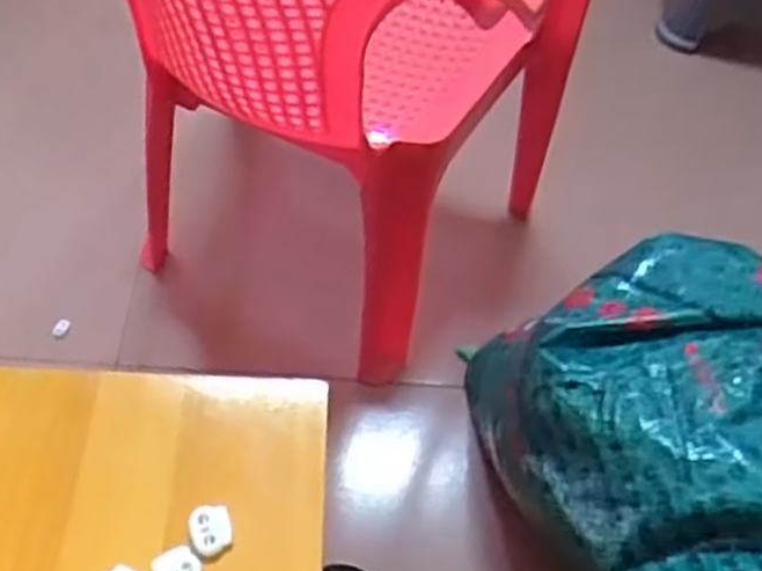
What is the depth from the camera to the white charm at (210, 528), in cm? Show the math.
Opposite edges: (209, 504), (209, 559)
Real span across the view ≈ 2.6 cm
Apparent span = 559 - 504 = 55 px
Focal length ≈ 880 px
Distance = focal length × real span / apparent span = 880 × 2.6 / 55 = 41.6 cm
